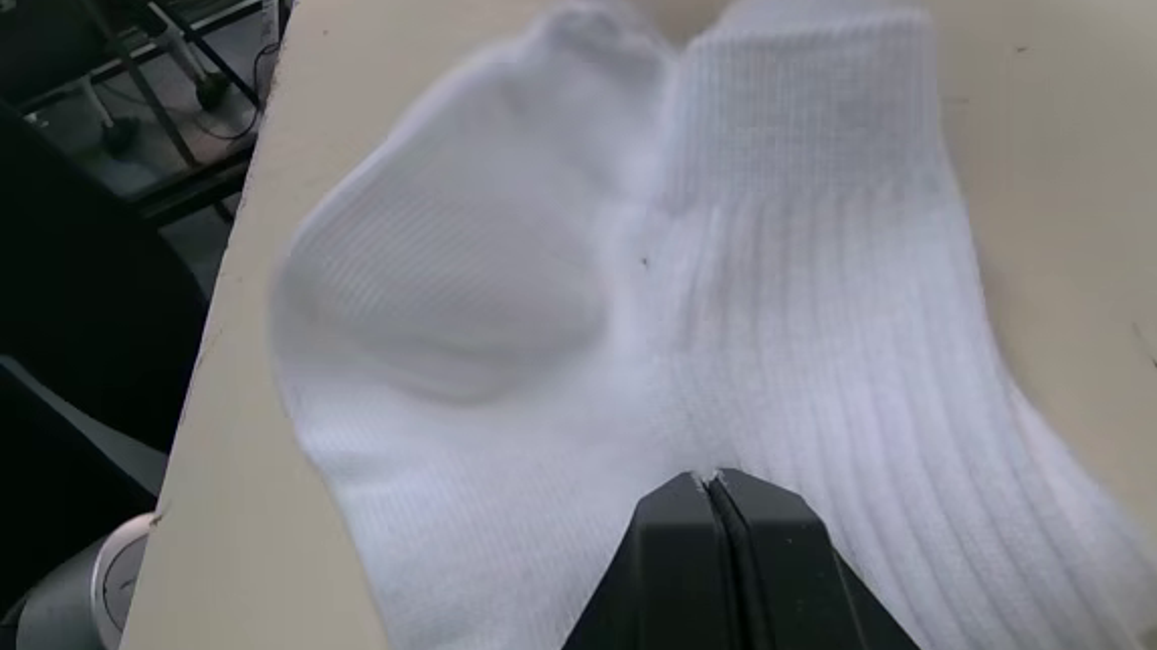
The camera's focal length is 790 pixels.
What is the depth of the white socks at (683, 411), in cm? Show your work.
Actual span ≈ 9.5 cm
Edges: (341, 509), (989, 324)
Span in the image = √((989 - 341)² + (509 - 324)²) = 674 px
Depth = focal length · actual span / span in the image = 790 · 9.5 / 674 = 11.1 cm
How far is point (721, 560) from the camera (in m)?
0.072
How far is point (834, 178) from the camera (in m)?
0.114
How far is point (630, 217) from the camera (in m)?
0.126
